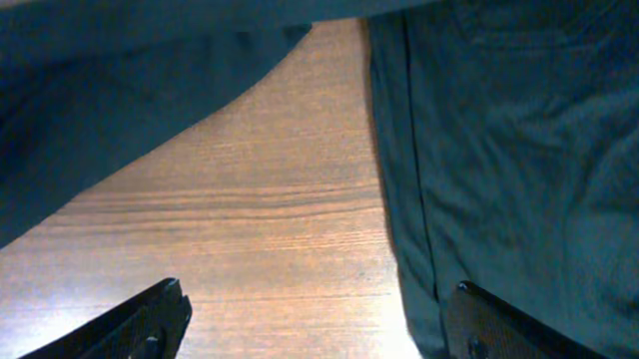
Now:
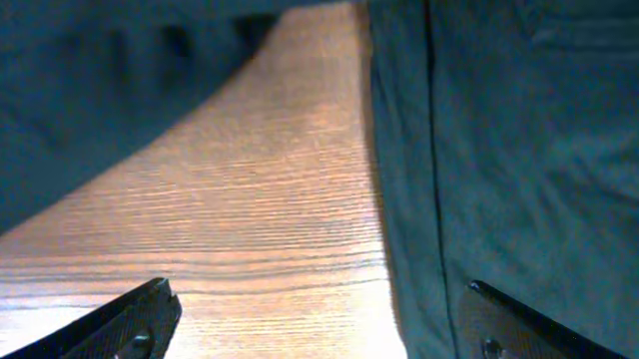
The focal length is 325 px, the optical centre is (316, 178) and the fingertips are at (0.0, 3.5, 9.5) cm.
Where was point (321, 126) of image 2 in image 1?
[337, 98]
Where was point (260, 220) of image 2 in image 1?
[293, 164]
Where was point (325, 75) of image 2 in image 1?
[340, 66]
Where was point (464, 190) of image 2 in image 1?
[432, 139]
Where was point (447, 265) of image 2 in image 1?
[423, 193]
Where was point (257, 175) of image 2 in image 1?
[292, 132]
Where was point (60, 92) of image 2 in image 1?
[163, 75]
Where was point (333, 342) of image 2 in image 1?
[343, 255]
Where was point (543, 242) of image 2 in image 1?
[487, 176]
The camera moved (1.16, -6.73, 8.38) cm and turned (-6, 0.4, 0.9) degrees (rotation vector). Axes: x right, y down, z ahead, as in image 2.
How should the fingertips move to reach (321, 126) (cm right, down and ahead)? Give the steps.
Same point in image 1: (337, 98)
Lens distortion: small
Corrected for the turn = (337, 98) rotated by (6, -0.4, -0.9) degrees = (334, 61)
Parallax in y = 61 - 126 = -65 px
Pixels from centre = 61 - 178 = -117 px
Depth = (focal length * move down - pixels from centre * move ahead) / parallax = (325 * (-6.73) - (-117) * 8.38) / (-65) = (-2187.25 - (-980.46)) / (-65) = -1206.79 / (-65) = 18.6 cm
Right of the camera = (x - centre x) * depth / focal length = (321 - 316) * 18.6 / 325 = 0.3 cm
Down from the camera = (y - centre y) * depth / focal length = (126 - 178) * 18.6 / 325 = -3.0 cm
From the fingertips = (right, down, depth) - fingertips = (0.3, -3.0, 18.6) - (0.0, 3.5, 9.5) = (0.3, -6.5, 9.1) cm
If I closed now, would that point be between the fingertips? no
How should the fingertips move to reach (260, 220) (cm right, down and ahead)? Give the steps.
Same point in image 1: (293, 164)
Lens distortion: small
Corrected for the turn = (293, 164) rotated by (6, -0.4, -0.9) degrees = (290, 130)
Parallax in y = 130 - 220 = -90 px
Pixels from centre = 130 - 178 = -48 px
Depth = (focal length * move down - pixels from centre * move ahead) / parallax = (325 * (-6.73) - (-48) * 8.38) / (-90) = (-2187.25 - (-402.24)) / (-90) = -1785.01 / (-90) = 19.8 cm
Right of the camera = (x - centre x) * depth / focal length = (260 - 316) * 19.8 / 325 = -3.4 cm
Down from the camera = (y - centre y) * depth / focal length = (220 - 178) * 19.8 / 325 = 2.6 cm
From the fingertips = (right, down, depth) - fingertips = (-3.4, 2.6, 19.8) - (0.0, 3.5, 9.5) = (-3.4, -0.9, 10.3) cm
If I closed now, would that point be between the fingertips? no
